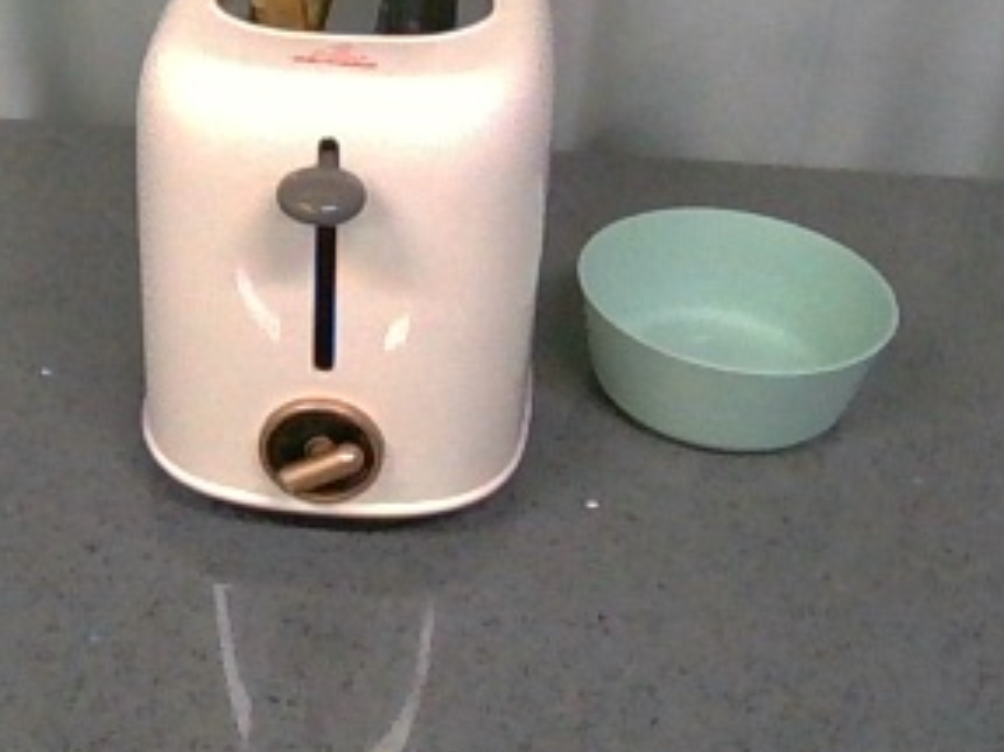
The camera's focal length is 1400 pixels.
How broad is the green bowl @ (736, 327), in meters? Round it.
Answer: ~0.11 m
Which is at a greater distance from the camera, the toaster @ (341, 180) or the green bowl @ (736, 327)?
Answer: The green bowl
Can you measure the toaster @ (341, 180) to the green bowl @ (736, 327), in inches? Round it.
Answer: ~10 in
